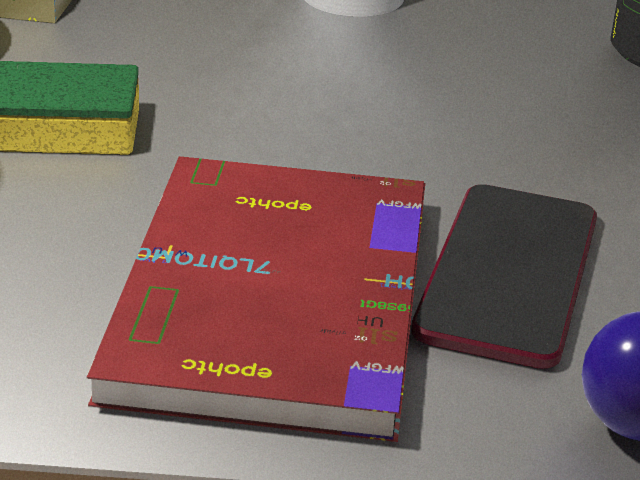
Prompt: How far from the camera would you say the book near (268, 301) is?
Options: 38.7cm | 116.0cm | 22.4cm | 67.0cm
Response: 67.0cm

Prompt: How far away does the phone near (507, 277) sit from the point where this was shot?
Options: 71.3cm | 42.3cm
Response: 71.3cm

Prompt: What is the distance between the camera and the surface at (257, 204)?
Options: 625.7cm | 151.4cm | 74.5cm | 307.8cm
Response: 74.5cm

